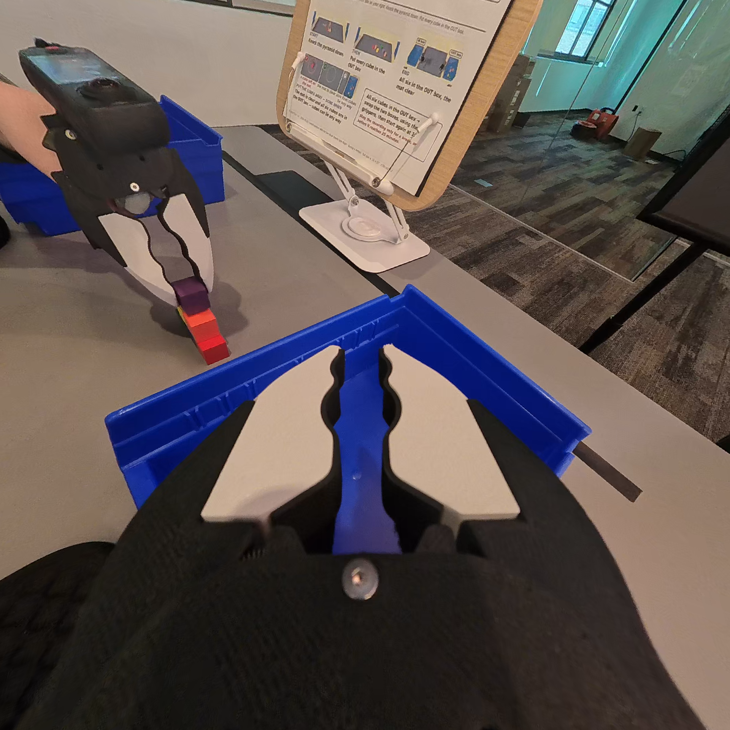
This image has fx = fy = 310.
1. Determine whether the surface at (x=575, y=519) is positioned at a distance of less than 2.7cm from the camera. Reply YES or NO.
NO
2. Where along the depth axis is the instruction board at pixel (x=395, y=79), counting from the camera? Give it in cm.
36.2
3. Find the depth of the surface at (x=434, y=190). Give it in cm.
36.5
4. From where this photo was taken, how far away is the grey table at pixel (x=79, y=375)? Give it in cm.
31.2
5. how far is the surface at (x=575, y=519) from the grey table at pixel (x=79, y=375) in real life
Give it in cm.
41.8
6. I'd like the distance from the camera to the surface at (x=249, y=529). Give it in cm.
6.2
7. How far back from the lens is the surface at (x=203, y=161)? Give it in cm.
49.3
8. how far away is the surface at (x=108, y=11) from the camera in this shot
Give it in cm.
186.1
